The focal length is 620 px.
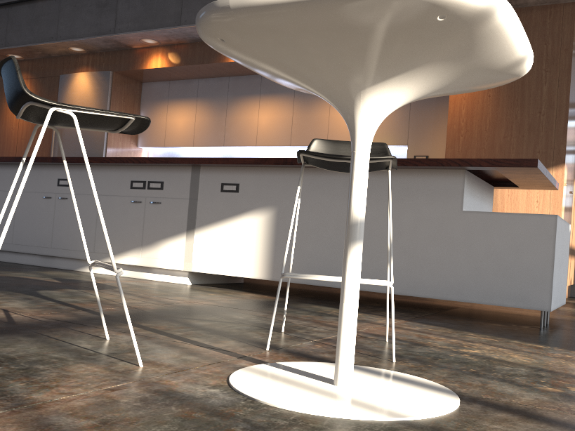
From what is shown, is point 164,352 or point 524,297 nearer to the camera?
point 164,352

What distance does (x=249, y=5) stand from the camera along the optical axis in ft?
4.72

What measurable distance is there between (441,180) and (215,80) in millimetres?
4871

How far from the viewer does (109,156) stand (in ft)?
27.0

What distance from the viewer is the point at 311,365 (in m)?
1.93

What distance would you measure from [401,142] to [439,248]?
10.3 feet

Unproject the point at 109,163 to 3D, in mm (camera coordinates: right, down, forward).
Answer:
(-1447, -420, 5106)

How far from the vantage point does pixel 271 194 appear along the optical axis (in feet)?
14.6

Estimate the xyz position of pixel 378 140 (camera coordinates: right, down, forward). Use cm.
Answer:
(102, -83, 692)

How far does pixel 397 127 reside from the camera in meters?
6.82

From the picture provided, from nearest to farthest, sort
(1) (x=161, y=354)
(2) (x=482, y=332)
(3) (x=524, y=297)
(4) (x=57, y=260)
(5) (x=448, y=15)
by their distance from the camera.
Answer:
(5) (x=448, y=15) < (1) (x=161, y=354) < (2) (x=482, y=332) < (3) (x=524, y=297) < (4) (x=57, y=260)

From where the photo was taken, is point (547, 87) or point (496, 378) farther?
point (547, 87)

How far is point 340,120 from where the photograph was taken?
282 inches

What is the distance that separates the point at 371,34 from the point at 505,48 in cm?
36

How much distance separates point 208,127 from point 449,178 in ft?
15.7

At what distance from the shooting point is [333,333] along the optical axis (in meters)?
2.73

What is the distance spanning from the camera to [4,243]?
579cm

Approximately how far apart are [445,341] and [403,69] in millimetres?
1563

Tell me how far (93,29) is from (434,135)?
4.38 meters

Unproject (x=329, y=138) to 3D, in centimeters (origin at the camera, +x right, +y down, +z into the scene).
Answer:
(49, -89, 722)

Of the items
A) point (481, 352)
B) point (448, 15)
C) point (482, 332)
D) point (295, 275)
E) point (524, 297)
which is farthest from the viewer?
point (524, 297)

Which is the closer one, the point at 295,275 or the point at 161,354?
the point at 161,354

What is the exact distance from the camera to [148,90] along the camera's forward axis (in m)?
8.63
